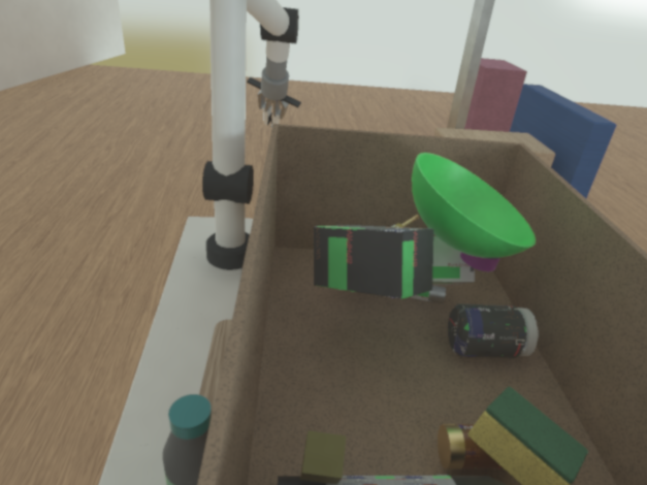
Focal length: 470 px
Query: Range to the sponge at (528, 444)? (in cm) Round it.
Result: 40
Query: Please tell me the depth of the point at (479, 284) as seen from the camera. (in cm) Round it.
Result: 77
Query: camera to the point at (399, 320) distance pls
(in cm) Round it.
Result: 68
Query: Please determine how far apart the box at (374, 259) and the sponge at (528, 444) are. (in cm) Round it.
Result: 23
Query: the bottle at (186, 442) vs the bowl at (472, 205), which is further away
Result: bowl
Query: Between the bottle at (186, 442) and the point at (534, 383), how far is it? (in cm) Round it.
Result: 45
